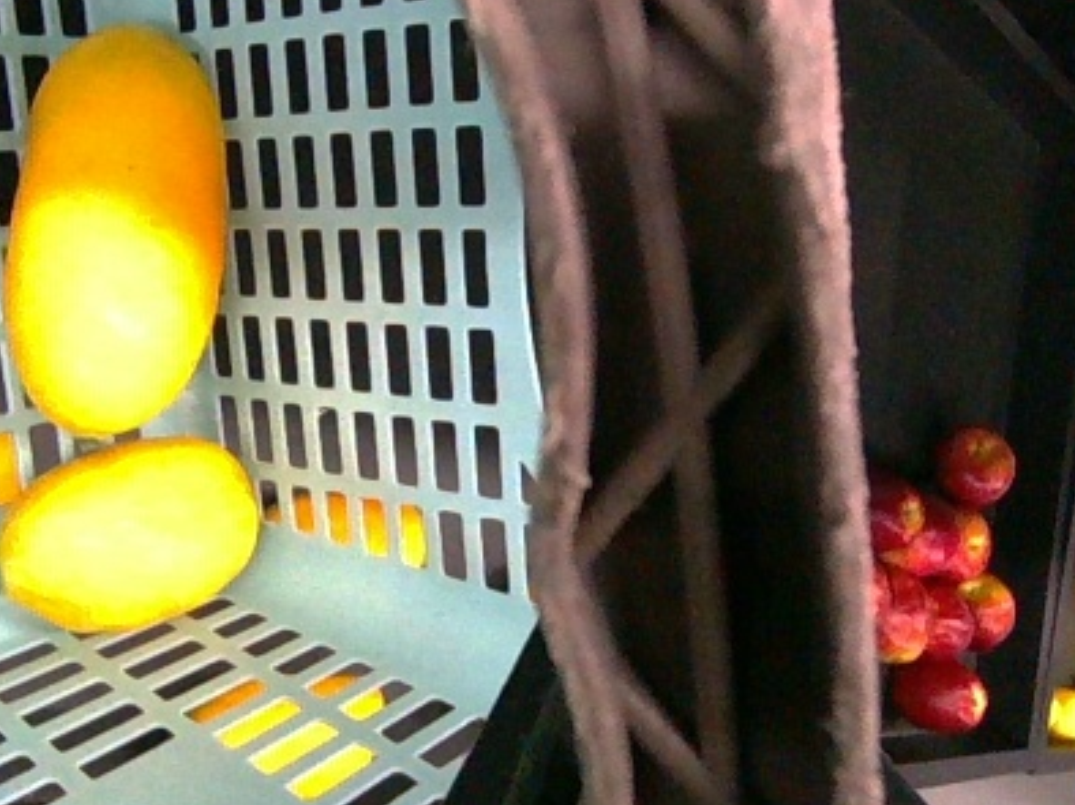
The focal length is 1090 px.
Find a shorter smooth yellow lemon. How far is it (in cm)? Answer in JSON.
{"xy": [132, 533], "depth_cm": 30.1}
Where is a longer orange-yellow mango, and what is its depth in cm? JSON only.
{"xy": [115, 225], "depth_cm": 27.5}
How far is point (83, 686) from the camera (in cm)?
29.0
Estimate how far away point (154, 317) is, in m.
0.283
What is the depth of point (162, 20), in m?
0.313
